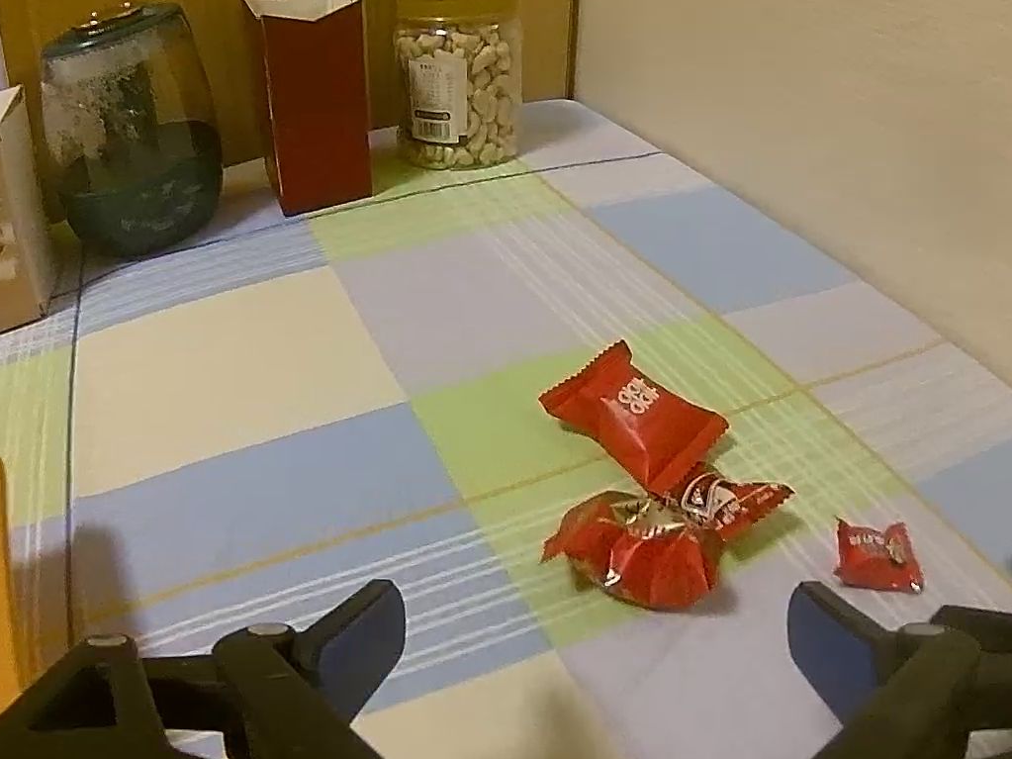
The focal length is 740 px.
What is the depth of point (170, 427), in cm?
31.4
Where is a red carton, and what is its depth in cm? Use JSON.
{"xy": [312, 34], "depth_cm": 39.9}
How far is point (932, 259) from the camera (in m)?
0.400
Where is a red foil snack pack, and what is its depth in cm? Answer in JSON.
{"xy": [653, 431], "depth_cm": 30.1}
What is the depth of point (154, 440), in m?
0.306
